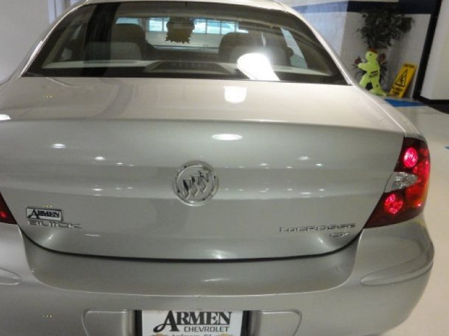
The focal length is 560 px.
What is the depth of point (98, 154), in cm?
160.8
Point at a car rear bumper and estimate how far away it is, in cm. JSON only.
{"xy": [130, 285], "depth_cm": 166.3}
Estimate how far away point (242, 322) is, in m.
1.736
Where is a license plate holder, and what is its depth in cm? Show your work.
Pixel: (191, 327)
Edges: (137, 327), (245, 327)
Span in the image = 245 − 137 = 108 px
Actual span ≈ 34.1 cm
Depth = focal length × actual span ÷ span in the image = 560 × 34.1 ÷ 108 = 176.8 cm
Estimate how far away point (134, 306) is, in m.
1.665
